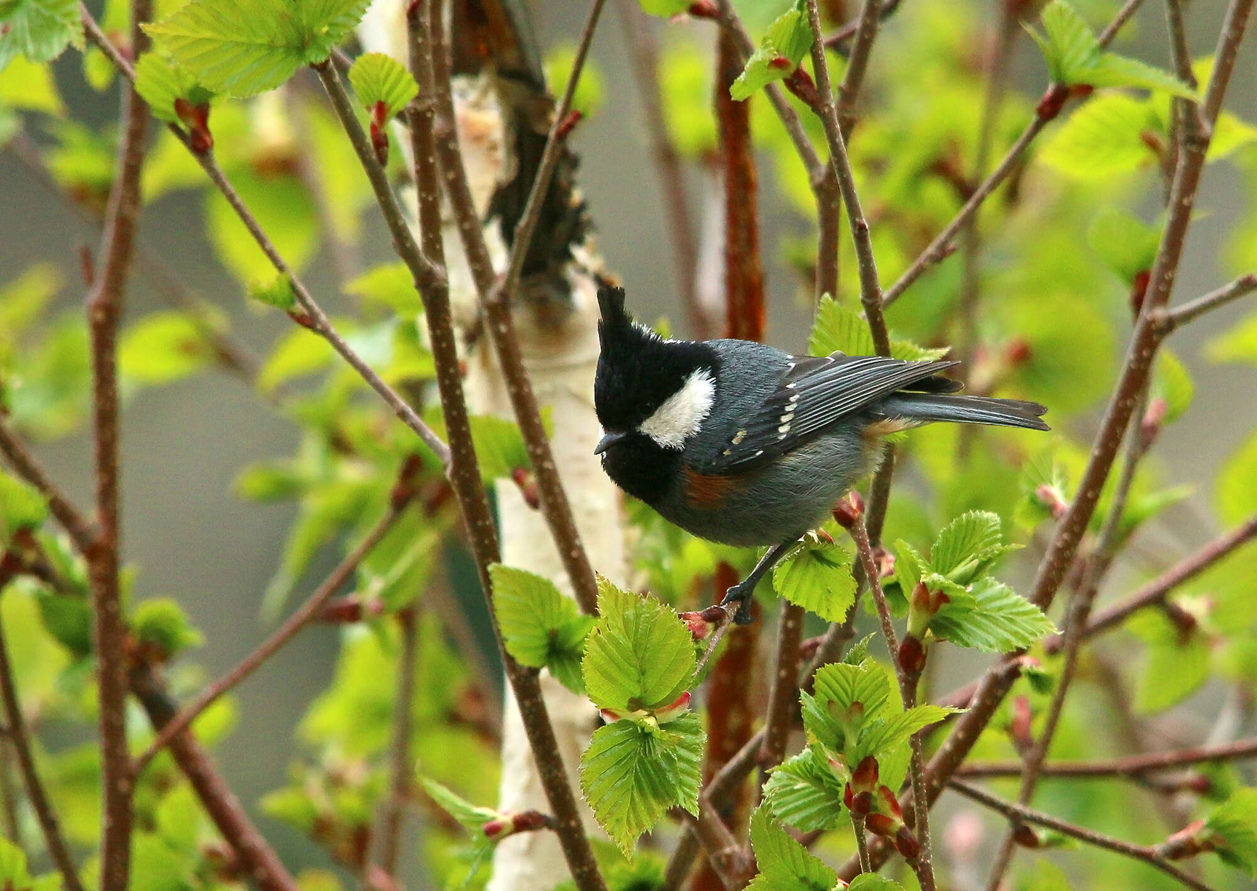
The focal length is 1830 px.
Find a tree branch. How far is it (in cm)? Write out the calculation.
Position in the image: (270, 641)
Edges: (132, 769), (398, 515)
Apparent size = √((398 − 132)² + (769 − 515)²) = 368 px
Physical size ≈ 9.5 cm
Distance = focal length × physical size / apparent size = 1830 × 9.5 / 368 = 47.2 cm
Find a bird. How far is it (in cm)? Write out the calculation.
Position in the image: (759, 428)
Edges: (601, 424), (1046, 428)
Apparent size = √((1046 − 601)² + (428 − 424)²) = 445 px
Physical size ≈ 11.4 cm
Distance = focal length × physical size / apparent size = 1830 × 11.4 / 445 = 46.9 cm
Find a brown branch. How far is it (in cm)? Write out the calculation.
Position in the image: (283, 268)
Edges: (83, 8), (445, 461)
Apparent size = √((445 − 83)² + (461 − 8)²) = 580 px
Physical size ≈ 12.6 cm
Distance = focal length × physical size / apparent size = 1830 × 12.6 / 580 = 39.8 cm
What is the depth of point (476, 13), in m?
0.490
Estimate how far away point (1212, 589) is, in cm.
49.6
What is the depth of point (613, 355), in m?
0.452
